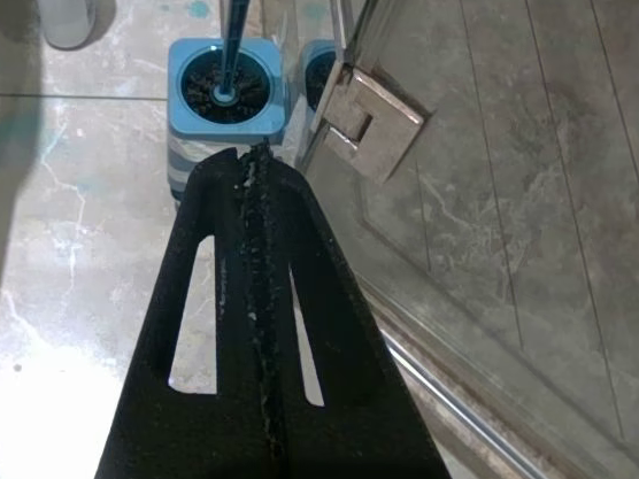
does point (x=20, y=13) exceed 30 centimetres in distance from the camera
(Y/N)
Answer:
Y
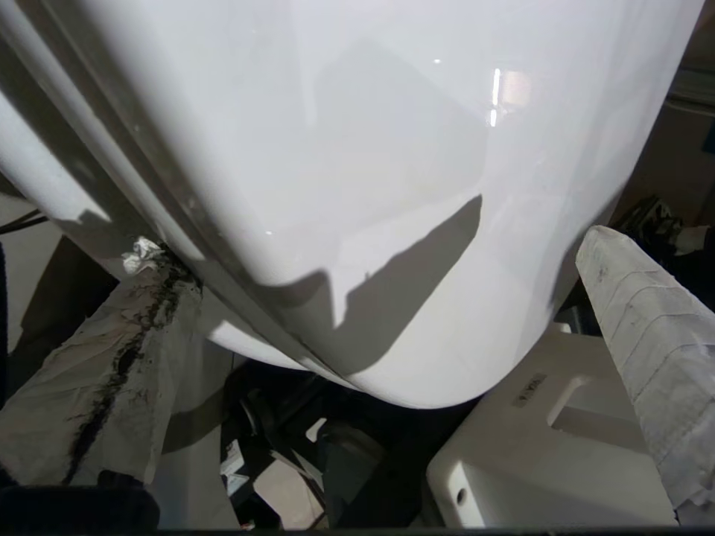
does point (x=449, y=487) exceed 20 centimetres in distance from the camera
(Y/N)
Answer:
Y
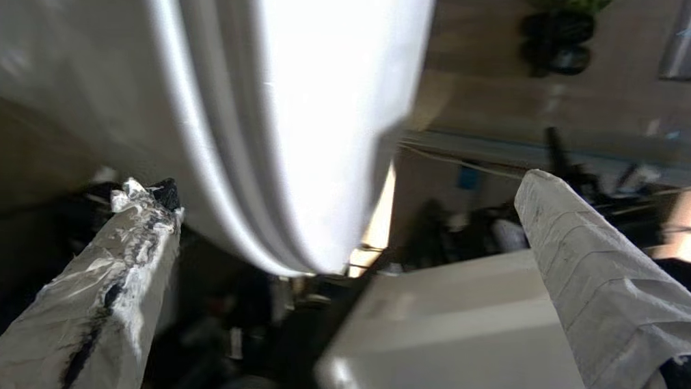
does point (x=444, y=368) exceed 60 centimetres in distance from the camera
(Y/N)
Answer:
N
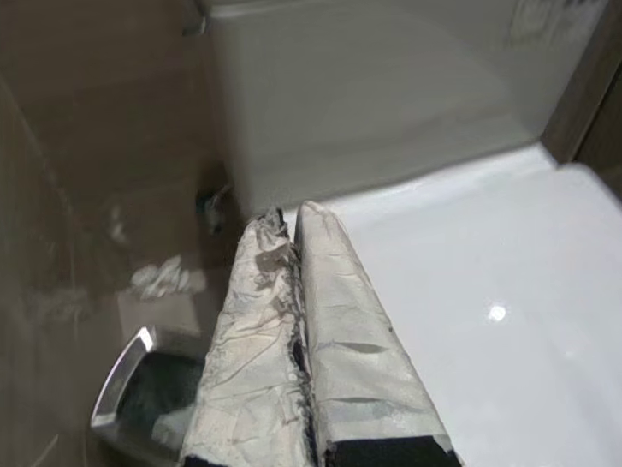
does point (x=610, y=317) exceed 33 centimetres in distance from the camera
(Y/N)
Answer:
Y
